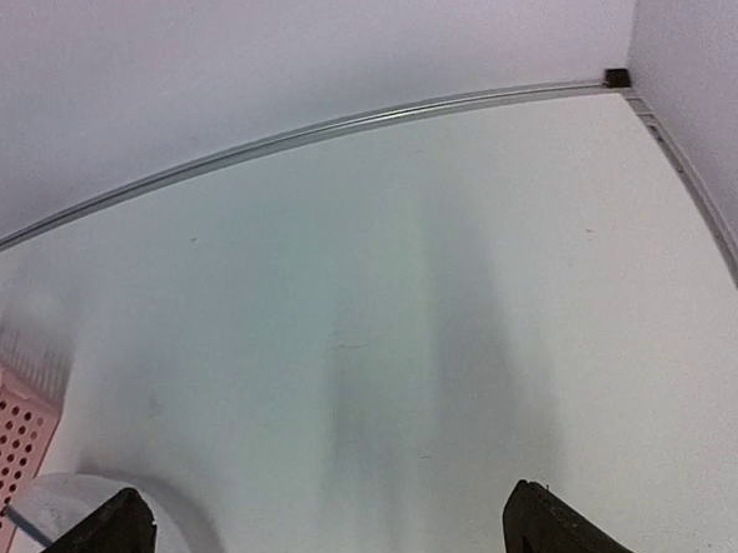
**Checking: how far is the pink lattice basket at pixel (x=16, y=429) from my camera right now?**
30.5 centimetres.

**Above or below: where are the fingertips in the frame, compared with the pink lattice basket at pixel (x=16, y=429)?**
Below.

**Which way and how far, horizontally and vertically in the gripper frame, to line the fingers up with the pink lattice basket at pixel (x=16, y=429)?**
Left: 28.2 centimetres, then down: 15.2 centimetres.

